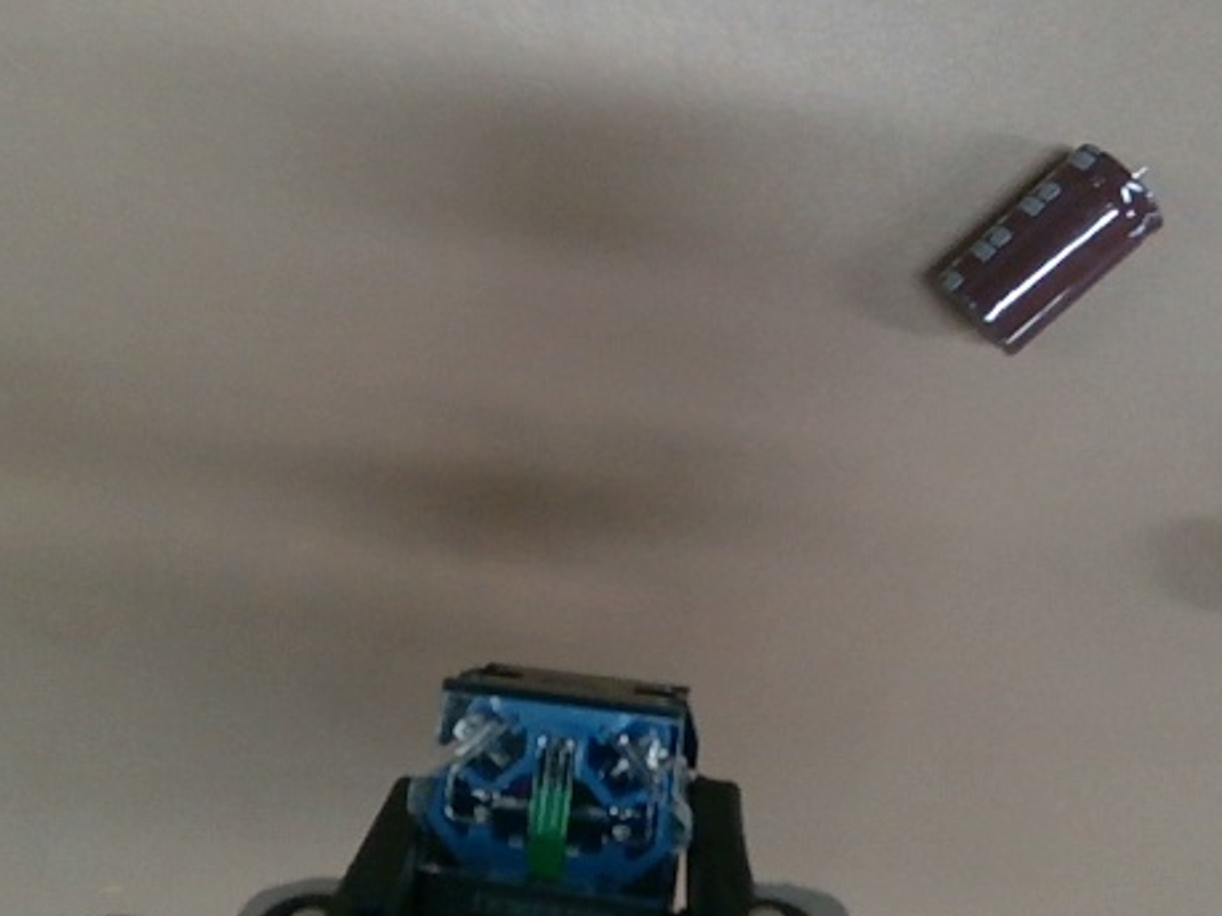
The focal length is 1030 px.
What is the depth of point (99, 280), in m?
0.291
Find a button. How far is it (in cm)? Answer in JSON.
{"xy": [560, 794], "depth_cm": 13.8}
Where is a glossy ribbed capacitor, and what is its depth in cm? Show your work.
Position in the image: (1044, 251)
Endpoints: (1010, 203), (1085, 289)
Apparent size = √((1085 − 1010)² + (289 − 203)²) = 114 px
True size ≈ 3.0 cm
Distance = focal length × true size / apparent size = 1030 × 3.0 / 114 = 27.1 cm
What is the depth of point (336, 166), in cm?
28.0
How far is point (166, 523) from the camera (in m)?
0.319
